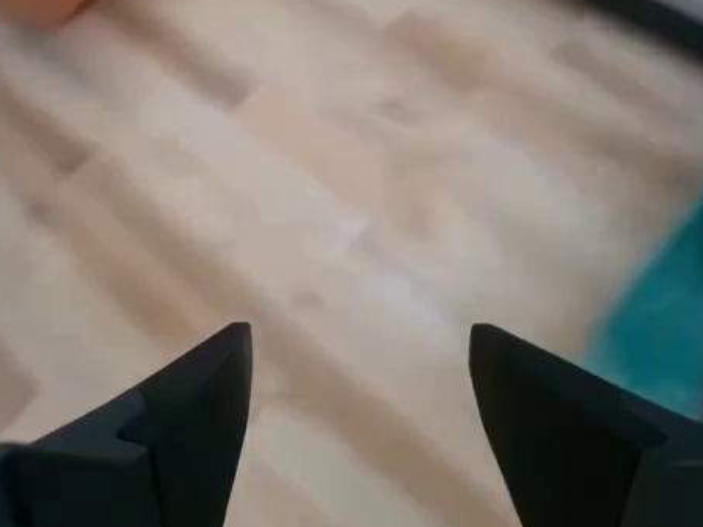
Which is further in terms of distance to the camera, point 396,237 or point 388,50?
point 388,50

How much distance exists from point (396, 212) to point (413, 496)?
0.630ft

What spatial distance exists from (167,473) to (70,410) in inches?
14.80

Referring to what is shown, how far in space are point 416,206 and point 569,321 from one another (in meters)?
0.128

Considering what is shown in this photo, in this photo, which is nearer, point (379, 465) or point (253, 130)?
point (379, 465)

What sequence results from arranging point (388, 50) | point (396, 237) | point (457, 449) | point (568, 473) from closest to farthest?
point (568, 473) → point (457, 449) → point (396, 237) → point (388, 50)

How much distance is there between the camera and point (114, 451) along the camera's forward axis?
0.055m

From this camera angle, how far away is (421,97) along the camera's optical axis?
1.288 ft

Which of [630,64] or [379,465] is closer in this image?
[379,465]

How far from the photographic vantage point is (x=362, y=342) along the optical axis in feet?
1.162

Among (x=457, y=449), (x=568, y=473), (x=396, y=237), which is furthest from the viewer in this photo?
(x=396, y=237)

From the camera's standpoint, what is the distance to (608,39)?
0.382 metres

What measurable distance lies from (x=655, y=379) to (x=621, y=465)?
0.983 feet

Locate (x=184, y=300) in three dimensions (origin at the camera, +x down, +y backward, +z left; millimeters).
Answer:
(28, -380, 128)

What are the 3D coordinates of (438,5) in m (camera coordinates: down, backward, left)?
(-0.208, -0.410, -0.070)

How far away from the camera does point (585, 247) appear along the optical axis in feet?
1.144

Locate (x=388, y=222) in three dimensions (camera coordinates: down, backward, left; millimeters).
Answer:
(-30, -372, -27)

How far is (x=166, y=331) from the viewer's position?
0.375m

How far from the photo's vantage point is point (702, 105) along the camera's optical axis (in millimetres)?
361

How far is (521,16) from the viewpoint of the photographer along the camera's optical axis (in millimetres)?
397

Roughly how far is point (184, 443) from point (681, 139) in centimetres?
39.7

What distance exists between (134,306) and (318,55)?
0.252 metres

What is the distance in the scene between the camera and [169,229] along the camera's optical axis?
0.396 metres
